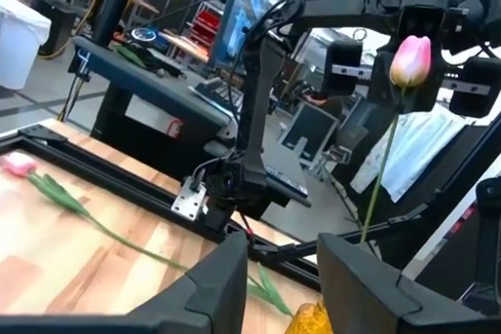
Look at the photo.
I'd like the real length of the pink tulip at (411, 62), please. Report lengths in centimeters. About 5.0cm.
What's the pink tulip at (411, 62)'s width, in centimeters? About 3.3cm.
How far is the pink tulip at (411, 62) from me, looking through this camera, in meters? About 0.314m.
